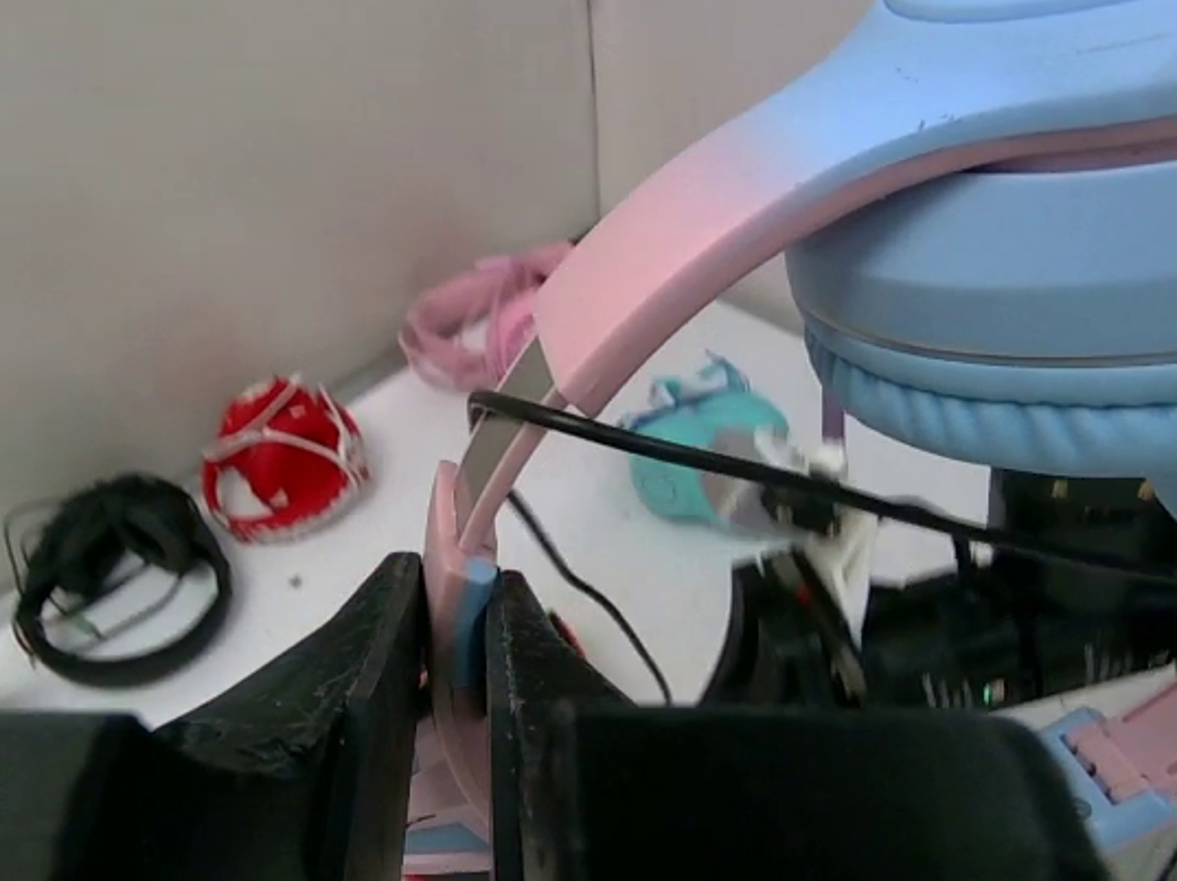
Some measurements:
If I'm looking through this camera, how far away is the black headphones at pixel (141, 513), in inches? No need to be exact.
27 in

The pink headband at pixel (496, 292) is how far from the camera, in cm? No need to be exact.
84 cm

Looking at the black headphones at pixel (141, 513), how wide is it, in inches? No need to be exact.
6 in

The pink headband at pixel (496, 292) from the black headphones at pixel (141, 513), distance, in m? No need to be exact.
0.39 m

